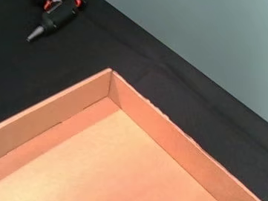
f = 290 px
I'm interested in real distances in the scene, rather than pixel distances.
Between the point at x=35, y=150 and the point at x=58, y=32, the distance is 19cm.
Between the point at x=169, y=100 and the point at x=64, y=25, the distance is 19cm.
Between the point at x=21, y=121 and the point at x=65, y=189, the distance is 7cm.
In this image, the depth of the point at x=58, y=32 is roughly 40cm.
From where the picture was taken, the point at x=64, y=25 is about 41cm away.
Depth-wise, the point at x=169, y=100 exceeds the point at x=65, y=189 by 10cm.
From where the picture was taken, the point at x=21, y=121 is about 26cm away.
